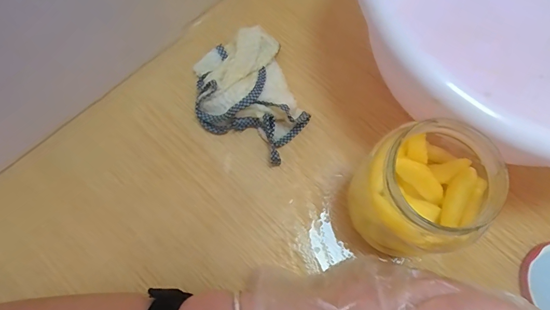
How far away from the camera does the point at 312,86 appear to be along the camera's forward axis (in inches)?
13.79

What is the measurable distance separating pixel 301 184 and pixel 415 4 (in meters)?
0.206

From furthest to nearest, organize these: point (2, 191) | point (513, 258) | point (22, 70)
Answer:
point (2, 191)
point (513, 258)
point (22, 70)

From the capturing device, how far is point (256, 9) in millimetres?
374

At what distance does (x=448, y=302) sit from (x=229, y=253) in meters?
0.166

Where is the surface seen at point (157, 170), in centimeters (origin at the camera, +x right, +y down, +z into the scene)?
(-10.2, 1.3, 33.0)

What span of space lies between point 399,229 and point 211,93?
7.52 inches

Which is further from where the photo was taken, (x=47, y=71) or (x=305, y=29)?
(x=305, y=29)

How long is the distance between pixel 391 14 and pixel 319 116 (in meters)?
0.119

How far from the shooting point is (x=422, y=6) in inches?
13.66

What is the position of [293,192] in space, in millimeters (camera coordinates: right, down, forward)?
(16, 33, 324)

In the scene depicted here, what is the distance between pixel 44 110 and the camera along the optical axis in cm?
31.4

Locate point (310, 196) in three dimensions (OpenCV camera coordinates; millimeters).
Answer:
(31, 36, 322)

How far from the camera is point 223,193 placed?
32.2 centimetres

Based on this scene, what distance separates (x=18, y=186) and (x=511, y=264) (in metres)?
0.423

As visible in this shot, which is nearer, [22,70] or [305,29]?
[22,70]

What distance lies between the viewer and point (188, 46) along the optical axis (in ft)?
1.173

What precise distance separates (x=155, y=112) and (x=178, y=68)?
4.7cm

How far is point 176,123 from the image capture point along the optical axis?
13.56 inches

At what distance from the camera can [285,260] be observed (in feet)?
1.000

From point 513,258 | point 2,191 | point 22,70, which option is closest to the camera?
point 22,70

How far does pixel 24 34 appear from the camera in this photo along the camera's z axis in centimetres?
22.3

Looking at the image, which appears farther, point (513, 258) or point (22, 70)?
point (513, 258)
